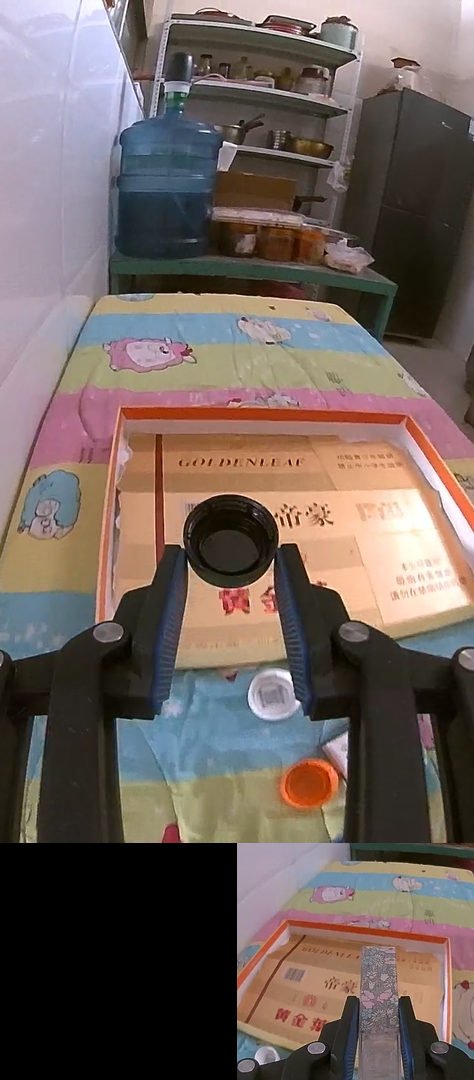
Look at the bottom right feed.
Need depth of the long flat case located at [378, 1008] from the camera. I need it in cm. 11.3
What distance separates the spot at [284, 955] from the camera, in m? 0.385
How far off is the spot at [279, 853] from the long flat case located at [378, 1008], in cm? 51.6
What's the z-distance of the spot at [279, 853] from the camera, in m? 0.499
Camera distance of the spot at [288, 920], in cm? 42.7
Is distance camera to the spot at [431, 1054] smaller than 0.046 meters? No.
